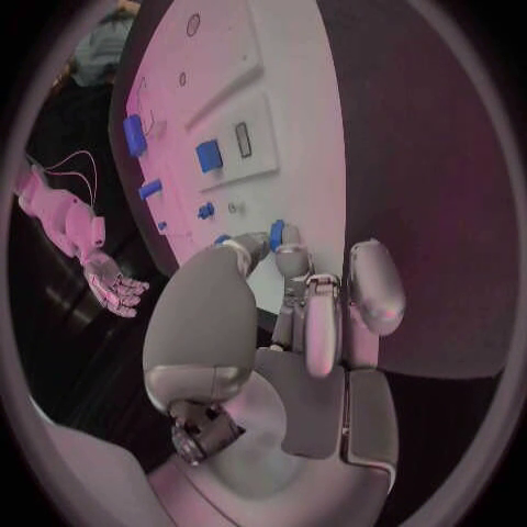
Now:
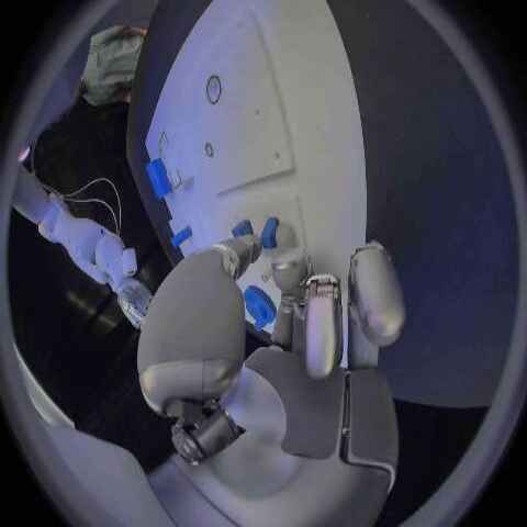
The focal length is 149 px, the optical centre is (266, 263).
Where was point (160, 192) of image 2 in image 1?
[134, 148]
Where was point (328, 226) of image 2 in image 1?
[300, 119]
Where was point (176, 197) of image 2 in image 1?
[150, 153]
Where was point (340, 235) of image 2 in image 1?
[315, 126]
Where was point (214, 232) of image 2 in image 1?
[183, 175]
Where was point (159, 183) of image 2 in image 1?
[134, 139]
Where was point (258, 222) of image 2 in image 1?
[225, 137]
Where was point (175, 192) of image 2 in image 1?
[148, 147]
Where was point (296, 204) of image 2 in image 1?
[265, 101]
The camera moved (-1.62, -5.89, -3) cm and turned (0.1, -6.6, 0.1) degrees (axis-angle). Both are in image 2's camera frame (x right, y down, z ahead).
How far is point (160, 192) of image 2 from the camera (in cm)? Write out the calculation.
Same point in image 1: (134, 148)
Lens distortion: too large to triangulate
Estimated depth ≈ 22.2 cm
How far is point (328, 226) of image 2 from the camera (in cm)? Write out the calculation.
Same point in image 1: (300, 119)
Lens distortion: too large to triangulate
Estimated depth ≈ 11.3 cm
